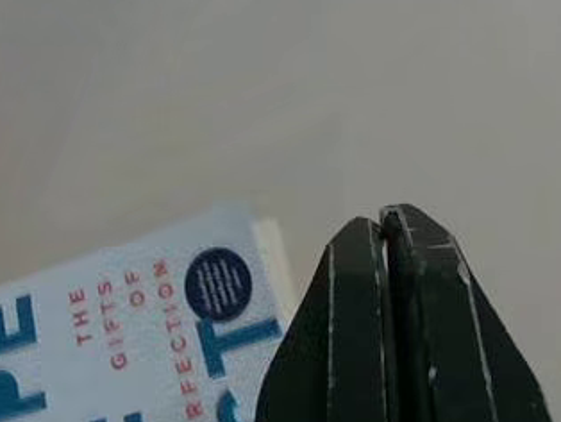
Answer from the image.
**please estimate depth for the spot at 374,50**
16.9 in.

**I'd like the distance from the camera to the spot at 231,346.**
13.0 in.

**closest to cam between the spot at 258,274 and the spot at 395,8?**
The spot at 258,274.

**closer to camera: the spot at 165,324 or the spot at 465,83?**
The spot at 165,324.

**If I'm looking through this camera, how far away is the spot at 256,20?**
18.3 in.

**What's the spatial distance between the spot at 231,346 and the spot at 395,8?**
9.4 in.

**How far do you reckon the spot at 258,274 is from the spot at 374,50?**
7.0 in.

